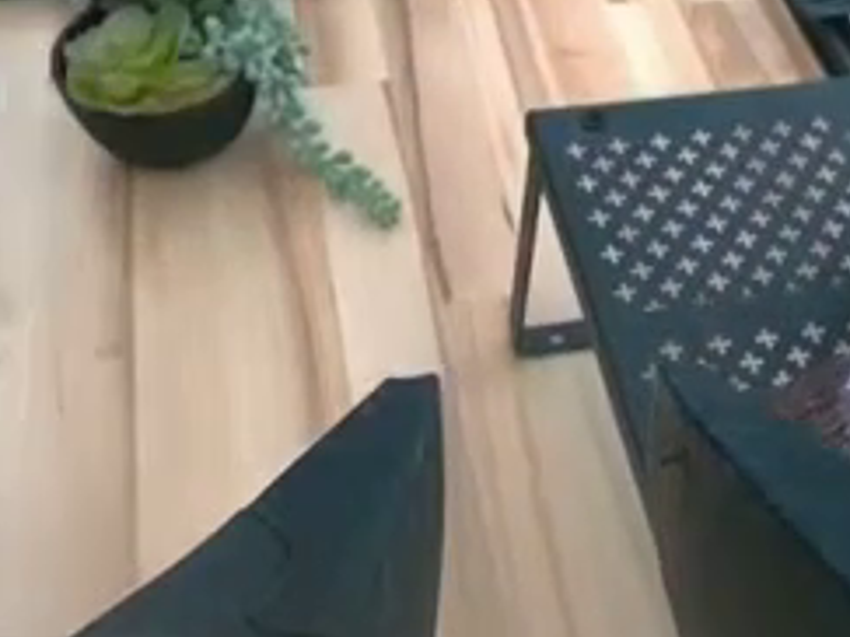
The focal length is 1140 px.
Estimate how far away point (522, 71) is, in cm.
64.4
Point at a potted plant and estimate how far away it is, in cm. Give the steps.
Position in the image: (183, 47)
Endpoints: (96, 139), (299, 35)
Size in pixels = √((299 - 96)² + (139 - 35)²) = 228 px
Actual size ≈ 11.0 cm
Distance from the camera = focal length × actual size / size in pixels = 1140 × 11.0 / 228 = 55.0 cm
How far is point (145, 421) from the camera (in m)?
0.49
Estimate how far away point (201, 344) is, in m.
0.52
